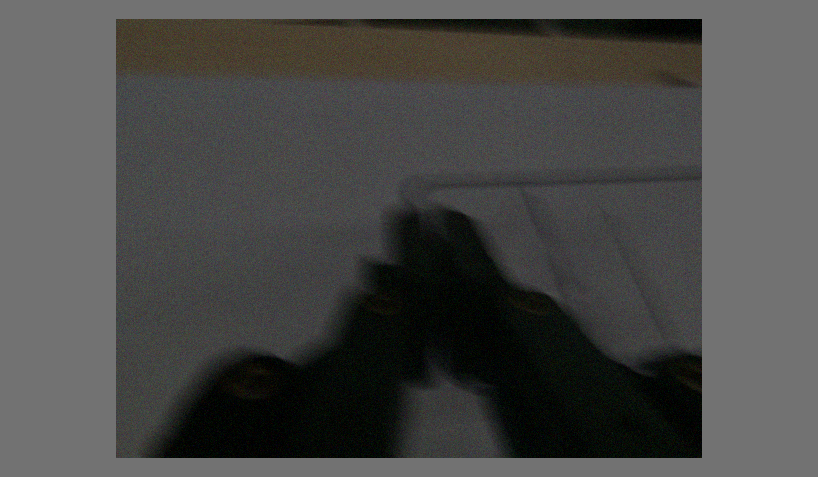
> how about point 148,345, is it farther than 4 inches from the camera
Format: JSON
{"estimate": true}
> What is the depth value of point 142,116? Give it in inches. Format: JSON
{"estimate_in": 9.7}
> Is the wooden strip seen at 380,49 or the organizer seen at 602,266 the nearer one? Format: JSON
{"estimate": "organizer"}
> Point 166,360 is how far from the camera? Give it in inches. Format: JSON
{"estimate_in": 7.1}
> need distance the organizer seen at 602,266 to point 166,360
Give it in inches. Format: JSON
{"estimate_in": 9.5}
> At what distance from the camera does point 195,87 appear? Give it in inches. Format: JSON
{"estimate_in": 10.4}
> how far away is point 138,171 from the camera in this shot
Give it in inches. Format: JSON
{"estimate_in": 8.9}
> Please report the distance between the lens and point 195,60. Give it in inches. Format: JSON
{"estimate_in": 11.9}
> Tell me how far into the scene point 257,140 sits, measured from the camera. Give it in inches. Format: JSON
{"estimate_in": 9.9}
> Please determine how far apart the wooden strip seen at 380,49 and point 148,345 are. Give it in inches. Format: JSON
{"estimate_in": 11.3}
